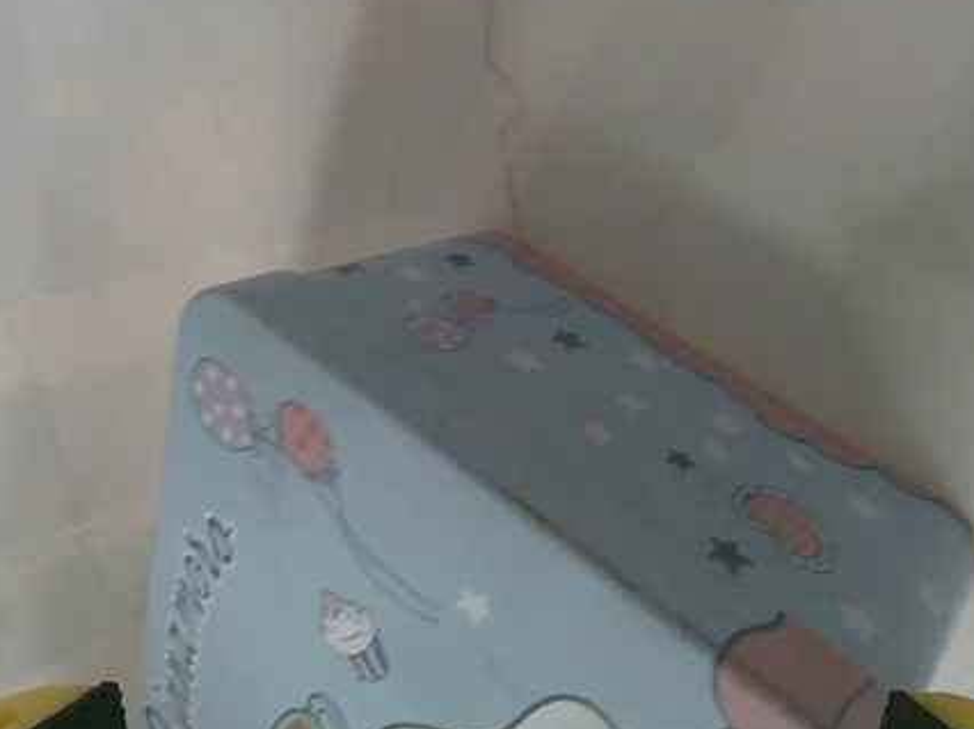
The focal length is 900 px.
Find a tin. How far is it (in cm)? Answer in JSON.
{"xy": [517, 545], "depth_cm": 12.2}
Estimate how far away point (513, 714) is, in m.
0.129
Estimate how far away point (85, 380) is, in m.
0.329
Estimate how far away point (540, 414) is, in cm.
14.2
